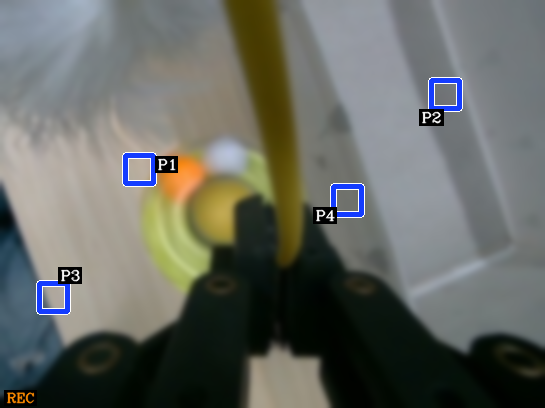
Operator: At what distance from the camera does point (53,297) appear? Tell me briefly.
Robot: In camera coordinates, point (53,297) has a depth of 0.361 m.
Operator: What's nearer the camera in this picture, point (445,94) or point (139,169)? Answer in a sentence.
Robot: When point (445,94) and point (139,169) are compared by distance to the camera, the closer is point (139,169).
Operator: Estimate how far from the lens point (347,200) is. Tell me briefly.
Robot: The depth of point (347,200) is 0.259 m.
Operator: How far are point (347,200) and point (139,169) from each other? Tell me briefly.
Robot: Going straight from point (347,200) to point (139,169) covers 0.235 m.
